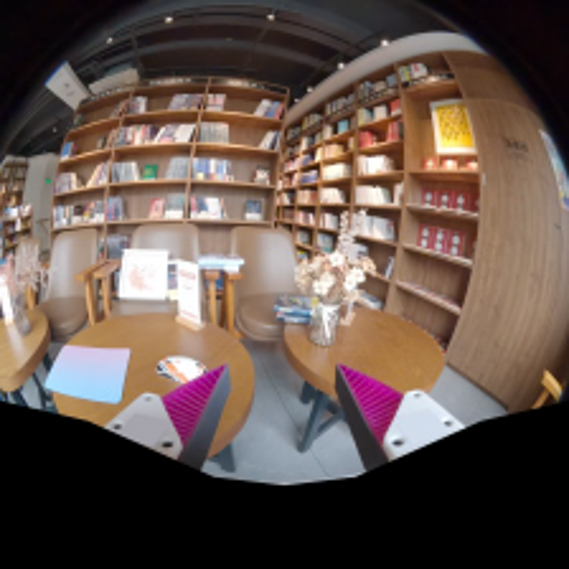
Please report the distance between the lens and the propped display card located at (143, 273). Measure in centimeters. Tell me briefly. Answer: 103.6 centimetres or so.
In terms of depth, which comes first from the camera: the spot at pixel (298, 275) or the spot at pixel (107, 288)? Tell me briefly. Answer: Should be the spot at pixel (298, 275).
